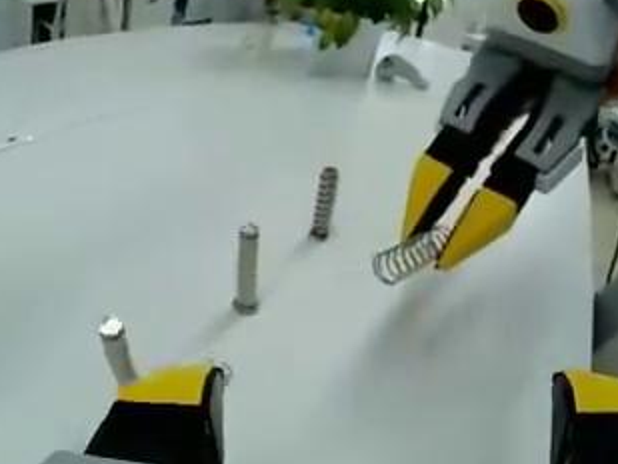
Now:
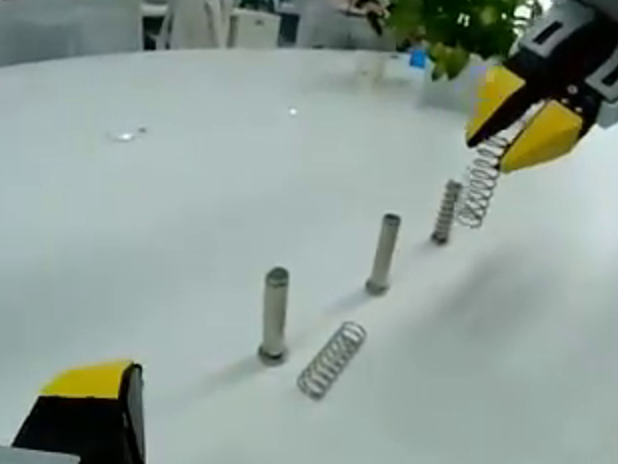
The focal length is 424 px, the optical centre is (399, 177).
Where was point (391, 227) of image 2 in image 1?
[252, 234]
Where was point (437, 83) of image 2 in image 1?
[324, 52]
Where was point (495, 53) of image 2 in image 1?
[387, 17]
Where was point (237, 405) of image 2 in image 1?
out of view
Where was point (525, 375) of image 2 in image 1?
[425, 389]
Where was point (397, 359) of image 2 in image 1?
[276, 386]
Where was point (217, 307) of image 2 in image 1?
[81, 342]
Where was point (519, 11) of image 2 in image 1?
out of view
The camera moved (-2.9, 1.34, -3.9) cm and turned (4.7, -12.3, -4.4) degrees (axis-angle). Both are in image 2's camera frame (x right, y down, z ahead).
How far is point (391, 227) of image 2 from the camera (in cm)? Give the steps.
Same point in image 1: (252, 234)
Lens distortion: too large to triangulate
Depth ≈ 26.4 cm
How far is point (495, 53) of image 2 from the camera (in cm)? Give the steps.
Same point in image 1: (387, 17)
Lens distortion: too large to triangulate
Depth ≈ 85.7 cm
